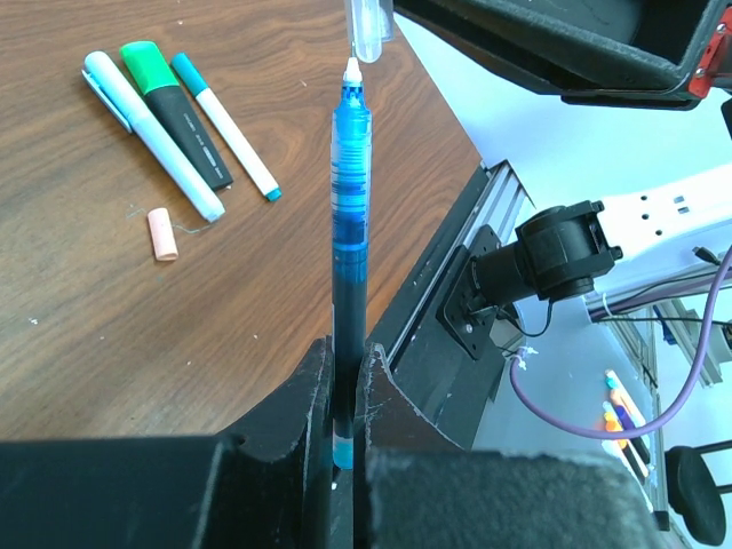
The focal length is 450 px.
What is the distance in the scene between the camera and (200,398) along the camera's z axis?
0.258m

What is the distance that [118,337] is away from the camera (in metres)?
0.238

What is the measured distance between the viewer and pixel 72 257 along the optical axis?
0.770ft

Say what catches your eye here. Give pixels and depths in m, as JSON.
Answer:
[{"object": "translucent blue plastic pen", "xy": [349, 217], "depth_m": 0.112}, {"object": "tabletop", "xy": [114, 319], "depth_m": 0.239}, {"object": "green cap", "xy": [145, 66], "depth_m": 0.288}]

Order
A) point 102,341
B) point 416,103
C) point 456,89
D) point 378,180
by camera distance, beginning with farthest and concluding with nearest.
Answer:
1. point 456,89
2. point 416,103
3. point 378,180
4. point 102,341

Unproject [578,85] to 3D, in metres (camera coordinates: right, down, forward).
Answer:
(0.058, -0.054, 0.124)

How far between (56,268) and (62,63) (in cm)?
13.2

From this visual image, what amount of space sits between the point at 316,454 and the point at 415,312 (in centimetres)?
34.0

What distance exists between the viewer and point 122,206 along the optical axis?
263mm

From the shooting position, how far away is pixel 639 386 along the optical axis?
0.828m

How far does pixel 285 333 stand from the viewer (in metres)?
0.316

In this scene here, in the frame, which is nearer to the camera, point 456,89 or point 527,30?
point 527,30

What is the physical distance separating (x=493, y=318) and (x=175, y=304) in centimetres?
36.0

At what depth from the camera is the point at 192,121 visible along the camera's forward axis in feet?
0.987

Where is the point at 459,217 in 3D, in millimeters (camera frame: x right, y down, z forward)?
(108, -76, 563)

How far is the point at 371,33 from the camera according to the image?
97mm

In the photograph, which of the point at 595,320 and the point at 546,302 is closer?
the point at 546,302

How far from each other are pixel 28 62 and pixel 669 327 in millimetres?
1402
